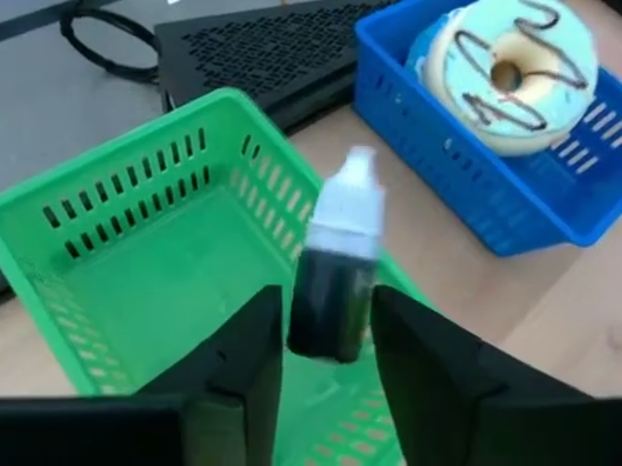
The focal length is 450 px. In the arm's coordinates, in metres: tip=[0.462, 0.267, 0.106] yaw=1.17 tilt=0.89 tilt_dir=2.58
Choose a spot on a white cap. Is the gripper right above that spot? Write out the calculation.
White cap: pixel (346, 210)
Where the gripper would land: (324, 300)
Error right in the image ≈ 0.000 m
Error up in the image ≈ 0.014 m
Image right, in the arm's axes = (cos(yaw), sin(yaw)) = (cos(1.17), sin(1.17)) = (0.390, 0.921)
Image up, in the arm's axes = (-sin(yaw), cos(yaw)) = (-0.921, 0.390)
Move = error right * image right + error up * image up = 0.000 * (0.390, 0.921) + 0.014 * (-0.921, 0.390) = (-0.013, 0.005) m
Target = tip + move = (0.462, 0.267) + (-0.013, 0.005) = (0.449, 0.272) m
Length of the move = sqrt((-0.013)^2 + 0.005^2) = 0.014 m
Lined up (within 0.02 m)? 0.014 < 0.02, so yes
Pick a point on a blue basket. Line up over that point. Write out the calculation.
Blue basket: pixel (528, 189)
Where the gripper would land: (324, 300)
Error right in the image ≈ 0.107 m
Error up in the image ≈ 0.073 m
Image right, in the arm's axes = (cos(yaw), sin(yaw)) = (cos(1.17), sin(1.17)) = (0.390, 0.921)
Image up, in the arm's axes = (-sin(yaw), cos(yaw)) = (-0.921, 0.390)
Move = error right * image right + error up * image up = 0.107 * (0.390, 0.921) + 0.073 * (-0.921, 0.390) = (-0.026, 0.127) m
Target = tip + move = (0.462, 0.267) + (-0.026, 0.127) = (0.436, 0.394) m
Length of the move = sqrt((-0.026)^2 + 0.127^2) = 0.130 m
Lined up before the move (within 0.02 m)? 0.130 >= 0.02, so no
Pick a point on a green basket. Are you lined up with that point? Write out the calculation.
Green basket: pixel (137, 268)
Where the gripper would land: (324, 300)
Error right in the image ≈ -0.059 m
Error up in the image ≈ 0.045 m
Image right, in the arm's axes = (cos(yaw), sin(yaw)) = (cos(1.17), sin(1.17)) = (0.390, 0.921)
Image up, in the arm's axes = (-sin(yaw), cos(yaw)) = (-0.921, 0.390)
Move = error right * image right + error up * image up = -0.059 * (0.390, 0.921) + 0.045 * (-0.921, 0.390) = (-0.064, -0.037) m
Target = tip + move = (0.462, 0.267) + (-0.064, -0.037) = (0.398, 0.230) m
Length of the move = sqrt((-0.064)^2 + (-0.037)^2) = 0.074 m
Lined up (within 0.02 m)? 0.074 >= 0.02, so no
